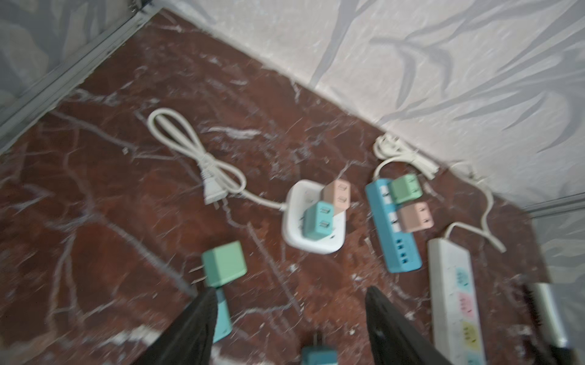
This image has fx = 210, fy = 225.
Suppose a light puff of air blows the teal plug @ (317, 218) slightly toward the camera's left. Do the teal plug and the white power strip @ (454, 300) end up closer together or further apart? further apart
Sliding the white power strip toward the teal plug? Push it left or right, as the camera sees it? left
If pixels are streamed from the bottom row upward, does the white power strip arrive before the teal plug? yes
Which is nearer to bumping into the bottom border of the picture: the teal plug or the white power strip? the white power strip
